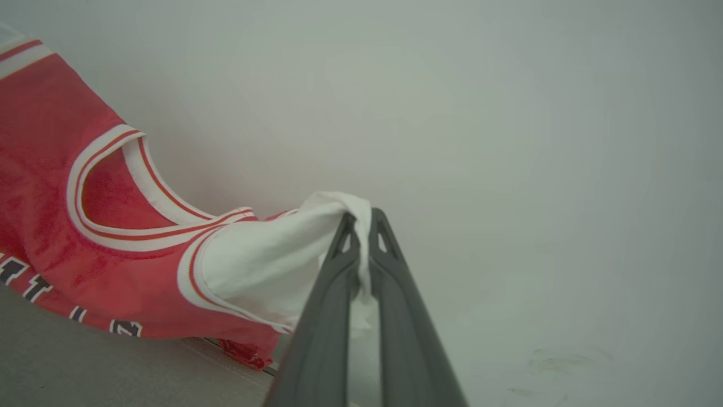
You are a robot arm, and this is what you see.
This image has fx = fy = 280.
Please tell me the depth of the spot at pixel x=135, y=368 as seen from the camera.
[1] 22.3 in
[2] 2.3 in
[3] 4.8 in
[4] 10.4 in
4
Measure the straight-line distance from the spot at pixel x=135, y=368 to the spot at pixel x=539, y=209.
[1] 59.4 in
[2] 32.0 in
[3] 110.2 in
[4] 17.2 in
4
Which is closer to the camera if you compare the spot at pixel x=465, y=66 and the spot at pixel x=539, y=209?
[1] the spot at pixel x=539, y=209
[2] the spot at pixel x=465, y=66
2
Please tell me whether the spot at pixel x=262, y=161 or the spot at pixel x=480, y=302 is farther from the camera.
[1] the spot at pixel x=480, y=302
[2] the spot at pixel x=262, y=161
1
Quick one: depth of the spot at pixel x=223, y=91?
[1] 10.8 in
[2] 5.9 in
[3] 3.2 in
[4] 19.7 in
1
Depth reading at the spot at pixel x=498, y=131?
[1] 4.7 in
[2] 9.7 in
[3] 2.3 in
2
